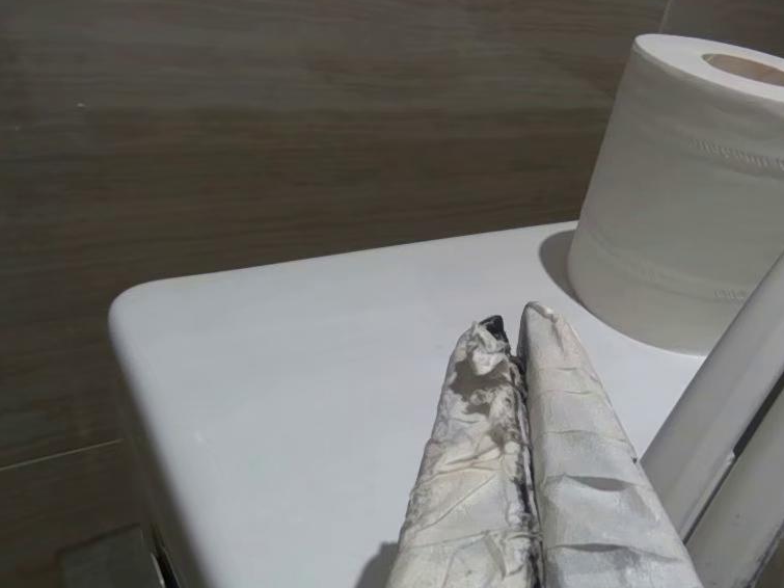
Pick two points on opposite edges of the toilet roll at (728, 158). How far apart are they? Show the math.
Real size ≈ 13.0 cm
Edges: (663, 346), (765, 54)
Size in pixels = √((765 - 663)² + (346 - 54)²) = 309 px
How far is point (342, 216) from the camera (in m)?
0.404
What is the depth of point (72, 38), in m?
0.283
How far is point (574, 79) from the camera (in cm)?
44.7
